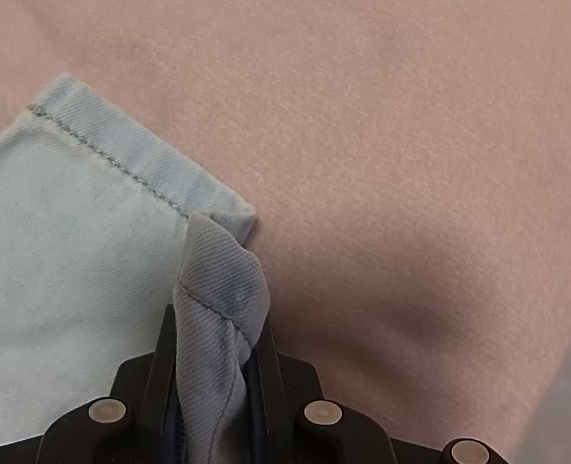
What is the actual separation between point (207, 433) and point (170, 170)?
0.236ft

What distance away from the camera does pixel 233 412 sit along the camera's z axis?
3.71 inches

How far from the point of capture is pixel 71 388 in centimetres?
11.0

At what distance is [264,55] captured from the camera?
14.8 cm

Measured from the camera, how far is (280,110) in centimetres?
14.0

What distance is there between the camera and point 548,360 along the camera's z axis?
11.2cm

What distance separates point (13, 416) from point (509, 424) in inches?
5.02

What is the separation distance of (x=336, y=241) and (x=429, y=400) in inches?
1.86

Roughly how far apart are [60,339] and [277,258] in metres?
0.061

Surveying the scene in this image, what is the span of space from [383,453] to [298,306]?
0.171ft

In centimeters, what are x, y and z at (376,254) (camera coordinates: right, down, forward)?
(2.4, 0.6, 12.3)

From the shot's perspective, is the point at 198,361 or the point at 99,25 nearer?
the point at 198,361

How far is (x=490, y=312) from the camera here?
11.7cm

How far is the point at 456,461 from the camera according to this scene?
0.230ft

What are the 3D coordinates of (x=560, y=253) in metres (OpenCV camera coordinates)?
(0.079, 0.007, 0.122)

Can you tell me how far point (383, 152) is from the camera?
5.28 inches

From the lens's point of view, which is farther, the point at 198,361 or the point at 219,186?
the point at 219,186

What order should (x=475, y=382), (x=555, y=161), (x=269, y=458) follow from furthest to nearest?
(x=555, y=161) → (x=475, y=382) → (x=269, y=458)

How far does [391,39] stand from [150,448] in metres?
0.140

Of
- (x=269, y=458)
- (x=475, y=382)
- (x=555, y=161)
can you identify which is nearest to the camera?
(x=269, y=458)

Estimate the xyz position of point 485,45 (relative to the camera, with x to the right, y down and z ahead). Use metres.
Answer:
(0.072, -0.063, 0.150)

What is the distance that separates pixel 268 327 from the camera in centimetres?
10.6

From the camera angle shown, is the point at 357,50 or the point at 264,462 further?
the point at 357,50
